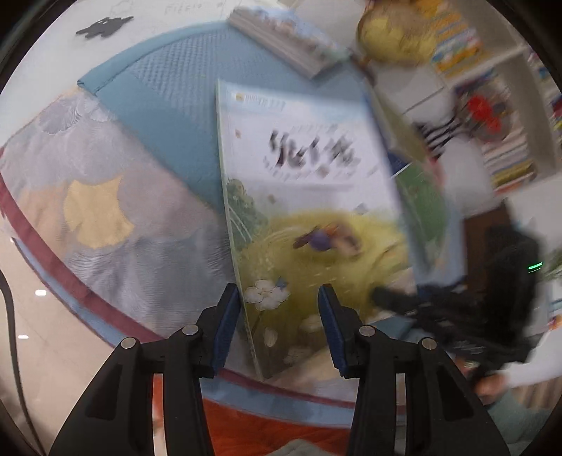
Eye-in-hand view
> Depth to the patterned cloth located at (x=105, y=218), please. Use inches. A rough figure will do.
I'd say 4 inches.
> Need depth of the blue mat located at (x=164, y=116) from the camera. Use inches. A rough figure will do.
It's 5 inches away.
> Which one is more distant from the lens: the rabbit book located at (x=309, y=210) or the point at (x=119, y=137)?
The rabbit book located at (x=309, y=210) is the farther one.
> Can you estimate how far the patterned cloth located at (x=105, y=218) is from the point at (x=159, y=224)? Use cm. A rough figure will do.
Roughly 4 centimeters in a straight line.
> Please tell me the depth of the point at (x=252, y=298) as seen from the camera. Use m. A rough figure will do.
Its depth is about 0.13 meters.
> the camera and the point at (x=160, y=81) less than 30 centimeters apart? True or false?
True
